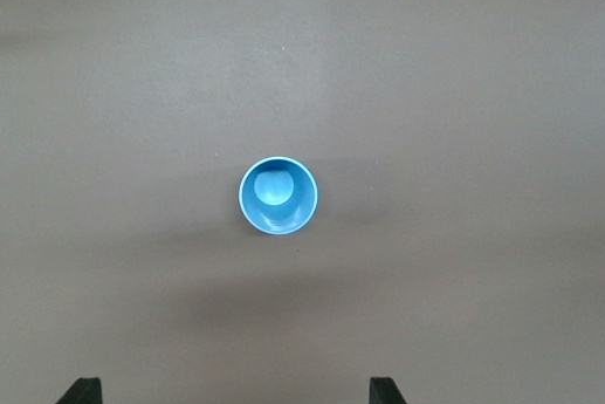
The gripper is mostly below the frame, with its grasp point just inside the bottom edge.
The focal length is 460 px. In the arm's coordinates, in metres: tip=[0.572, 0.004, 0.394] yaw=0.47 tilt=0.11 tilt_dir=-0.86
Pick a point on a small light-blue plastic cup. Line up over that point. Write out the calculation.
Small light-blue plastic cup: pixel (279, 193)
Where the gripper would land: (248, 214)
Error right in the picture: about 0.037 m
Error up in the picture: about 0.013 m
Picture right, in the arm's axes = (cos(yaw), sin(yaw)) = (cos(0.47), sin(0.47)) = (0.892, 0.453)
Picture up, in the arm's axes = (-sin(yaw), cos(yaw)) = (-0.453, 0.892)
Move = error right * picture right + error up * picture up = 0.037 * (0.892, 0.453) + 0.013 * (-0.453, 0.892) = (0.027, 0.028) m
Goal = tip + move = (0.572, 0.004) + (0.027, 0.028) = (0.599, 0.032) m
Distance to move = sqrt(0.027^2 + 0.028^2) = 0.039 m
Lined up before the move (within 0.02 m)? 0.039 >= 0.02, so no
